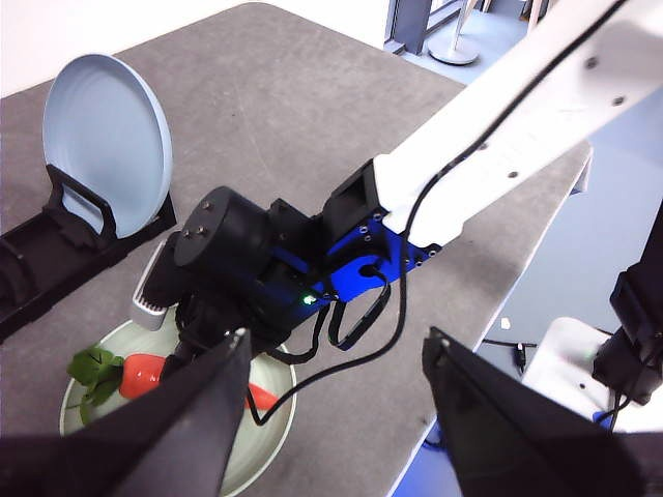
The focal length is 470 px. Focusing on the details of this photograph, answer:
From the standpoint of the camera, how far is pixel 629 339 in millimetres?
426

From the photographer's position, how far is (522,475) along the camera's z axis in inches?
3.16

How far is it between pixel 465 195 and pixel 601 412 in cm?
31.3

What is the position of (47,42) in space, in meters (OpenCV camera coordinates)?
(-0.463, -0.328, 0.747)

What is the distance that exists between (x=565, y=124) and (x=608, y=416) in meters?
0.34

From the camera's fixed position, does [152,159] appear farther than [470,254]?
No

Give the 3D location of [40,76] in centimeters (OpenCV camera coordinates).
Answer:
(-48.4, -28.1, 76.5)

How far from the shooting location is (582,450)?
64 millimetres

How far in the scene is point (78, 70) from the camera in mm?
515

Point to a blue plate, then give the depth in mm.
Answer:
[104, 140], 530 mm

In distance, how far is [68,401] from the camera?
0.41 metres

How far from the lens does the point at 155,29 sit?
89.4 centimetres

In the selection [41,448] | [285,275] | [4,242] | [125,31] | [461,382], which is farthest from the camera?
[125,31]

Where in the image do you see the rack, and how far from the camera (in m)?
[62,243], 0.549 m

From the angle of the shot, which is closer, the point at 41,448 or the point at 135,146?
the point at 41,448

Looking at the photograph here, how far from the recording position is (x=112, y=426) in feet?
0.27

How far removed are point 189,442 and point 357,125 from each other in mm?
704

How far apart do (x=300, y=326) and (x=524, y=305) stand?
1.20 meters

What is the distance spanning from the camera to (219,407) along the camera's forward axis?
105mm
